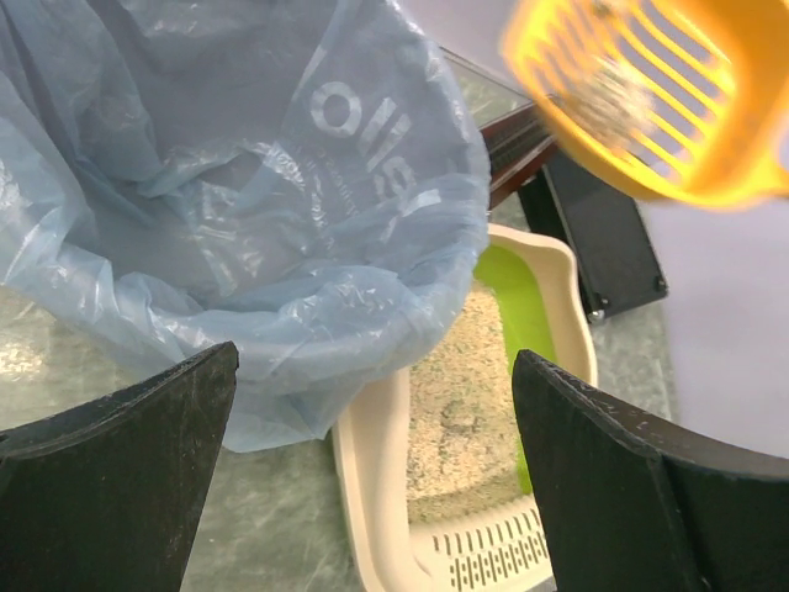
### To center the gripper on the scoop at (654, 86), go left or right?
right

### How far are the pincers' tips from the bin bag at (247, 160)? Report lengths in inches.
~12.6in

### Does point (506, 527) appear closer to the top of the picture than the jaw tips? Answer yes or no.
no

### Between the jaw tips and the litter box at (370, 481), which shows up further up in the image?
the jaw tips

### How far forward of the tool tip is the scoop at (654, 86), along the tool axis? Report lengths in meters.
~0.110m

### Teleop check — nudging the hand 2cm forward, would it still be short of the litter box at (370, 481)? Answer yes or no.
yes

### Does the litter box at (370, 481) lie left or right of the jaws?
left

